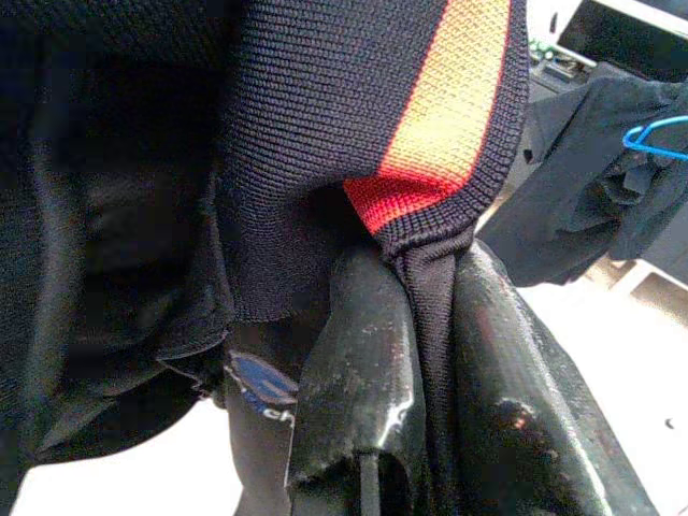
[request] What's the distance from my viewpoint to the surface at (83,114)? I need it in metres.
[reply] Approx. 0.089 meters.
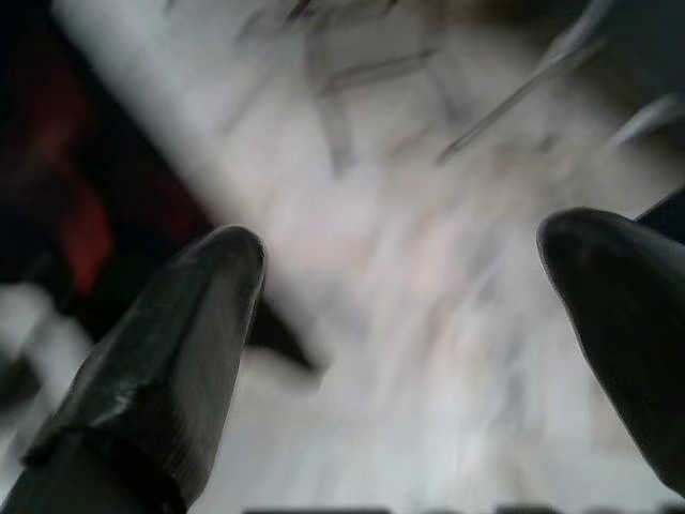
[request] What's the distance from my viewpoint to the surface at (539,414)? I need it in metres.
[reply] Approx. 0.895 meters.
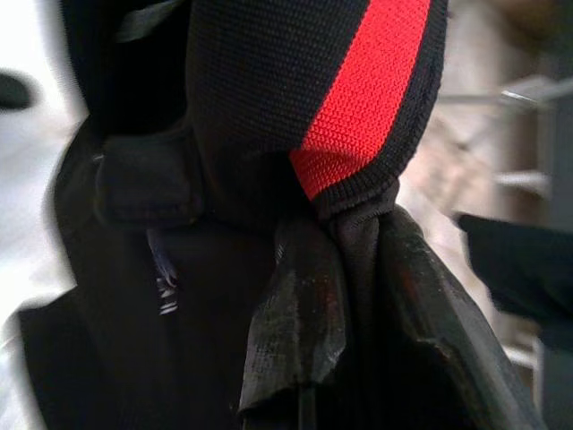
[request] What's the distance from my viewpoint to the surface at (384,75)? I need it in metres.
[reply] Approx. 0.064 meters.
